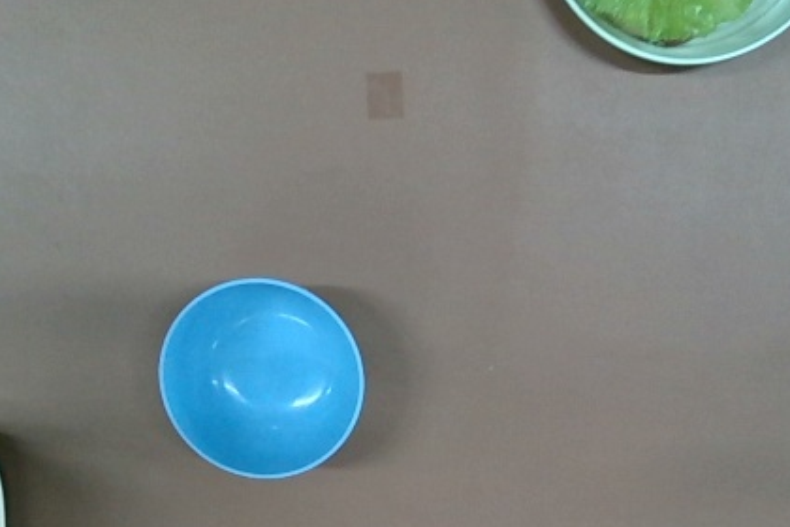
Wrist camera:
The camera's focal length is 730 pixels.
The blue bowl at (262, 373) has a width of 5 inches.
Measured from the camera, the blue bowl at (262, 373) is 21 inches away.
